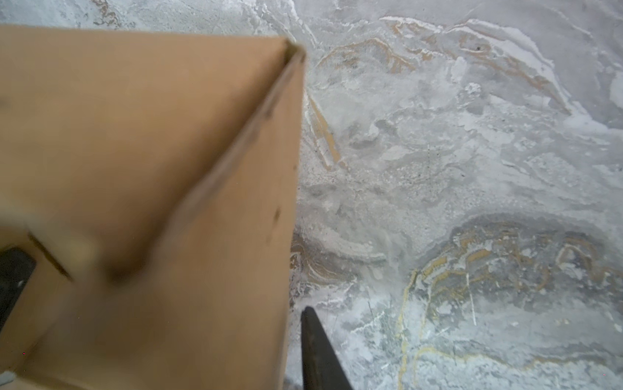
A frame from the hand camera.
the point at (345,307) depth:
16.2cm
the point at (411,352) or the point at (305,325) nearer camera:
the point at (305,325)
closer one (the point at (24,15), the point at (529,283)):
the point at (529,283)
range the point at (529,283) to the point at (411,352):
7.7cm
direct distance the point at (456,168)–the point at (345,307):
10.9cm
